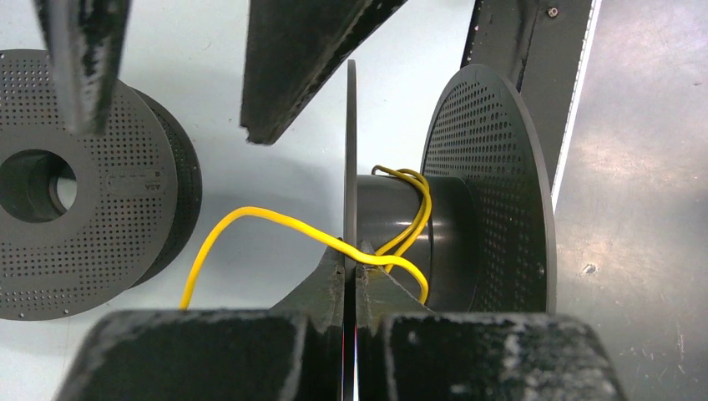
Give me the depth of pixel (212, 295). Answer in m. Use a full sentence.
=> Pixel (212, 295) is at a depth of 0.342 metres.
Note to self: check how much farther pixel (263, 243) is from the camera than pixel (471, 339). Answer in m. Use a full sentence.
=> In this image, pixel (263, 243) is behind pixel (471, 339) by roughly 0.313 metres.
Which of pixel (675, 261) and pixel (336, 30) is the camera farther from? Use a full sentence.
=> Of pixel (675, 261) and pixel (336, 30), the camera is farther from pixel (675, 261).
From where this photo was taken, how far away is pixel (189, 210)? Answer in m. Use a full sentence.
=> As far as I can tell, pixel (189, 210) is 0.315 metres from the camera.
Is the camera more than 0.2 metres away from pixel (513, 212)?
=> no
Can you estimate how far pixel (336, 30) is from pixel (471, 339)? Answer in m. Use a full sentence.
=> Going straight from pixel (471, 339) to pixel (336, 30) covers 0.074 metres.
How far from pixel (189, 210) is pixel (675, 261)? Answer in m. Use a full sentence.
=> Measured in 3D, the distance from pixel (675, 261) to pixel (189, 210) is 0.510 metres.
